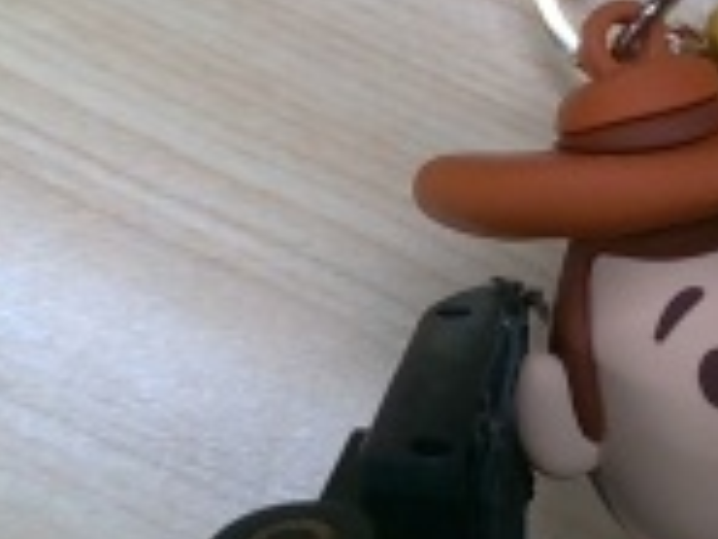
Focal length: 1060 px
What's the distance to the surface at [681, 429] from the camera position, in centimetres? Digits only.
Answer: 7.3
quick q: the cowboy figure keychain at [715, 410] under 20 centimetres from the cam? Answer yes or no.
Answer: yes
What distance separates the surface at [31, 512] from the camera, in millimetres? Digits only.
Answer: 136
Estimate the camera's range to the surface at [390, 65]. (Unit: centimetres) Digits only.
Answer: 12.6
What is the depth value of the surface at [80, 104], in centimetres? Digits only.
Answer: 13.4
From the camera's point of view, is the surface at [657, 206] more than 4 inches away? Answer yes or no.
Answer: no
